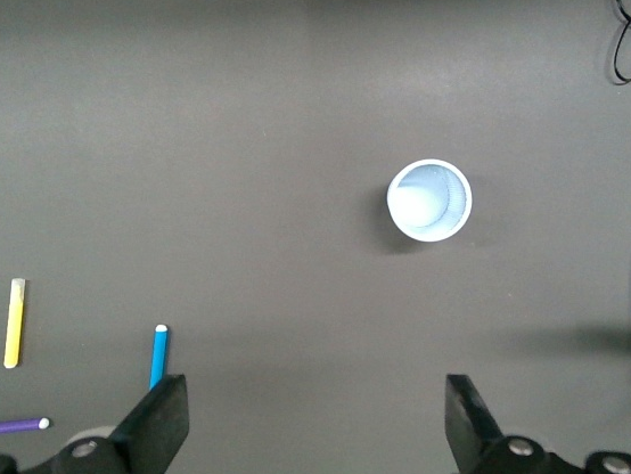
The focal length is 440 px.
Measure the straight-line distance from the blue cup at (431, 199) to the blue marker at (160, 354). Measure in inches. Straight line: 16.8 inches.
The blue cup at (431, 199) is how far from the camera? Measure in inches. That's 22.3 inches.
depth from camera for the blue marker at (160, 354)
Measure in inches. That's 24.5 inches.
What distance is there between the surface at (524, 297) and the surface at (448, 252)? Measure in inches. Around 4.7 inches.
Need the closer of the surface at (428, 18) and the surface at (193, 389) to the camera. The surface at (428, 18), I think.
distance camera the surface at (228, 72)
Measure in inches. Its depth is about 22.7 inches.
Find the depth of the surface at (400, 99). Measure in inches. It's about 22.0 inches away.
